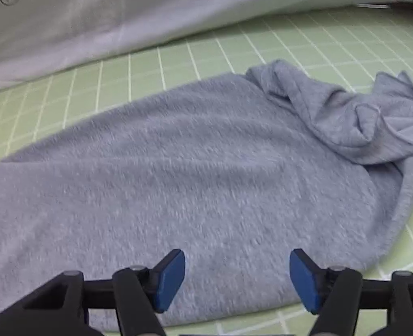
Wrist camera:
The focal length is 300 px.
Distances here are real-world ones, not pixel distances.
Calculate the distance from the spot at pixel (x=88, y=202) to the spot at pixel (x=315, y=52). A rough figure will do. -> 31 cm
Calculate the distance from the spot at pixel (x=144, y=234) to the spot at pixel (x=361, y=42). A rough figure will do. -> 37 cm
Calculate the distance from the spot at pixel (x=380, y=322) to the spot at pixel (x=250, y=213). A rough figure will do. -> 12 cm
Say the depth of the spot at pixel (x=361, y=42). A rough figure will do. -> 35 cm
